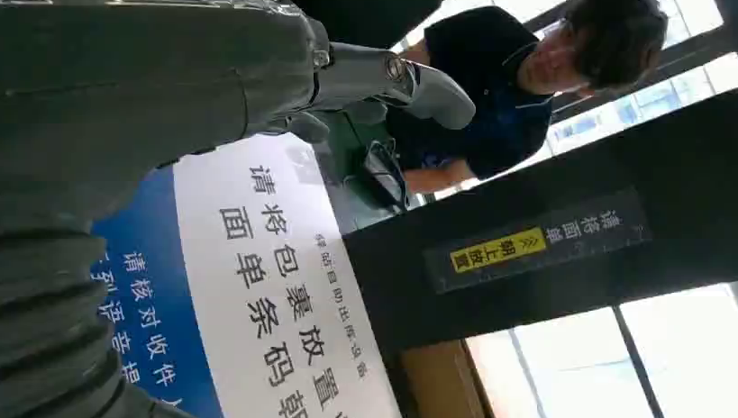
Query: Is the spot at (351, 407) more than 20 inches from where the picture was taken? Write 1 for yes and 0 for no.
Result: 0
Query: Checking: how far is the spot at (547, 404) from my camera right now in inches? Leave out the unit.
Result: 129.0
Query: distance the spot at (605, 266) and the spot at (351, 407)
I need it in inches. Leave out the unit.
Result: 10.7
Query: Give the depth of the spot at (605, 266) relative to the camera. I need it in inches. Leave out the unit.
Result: 13.2
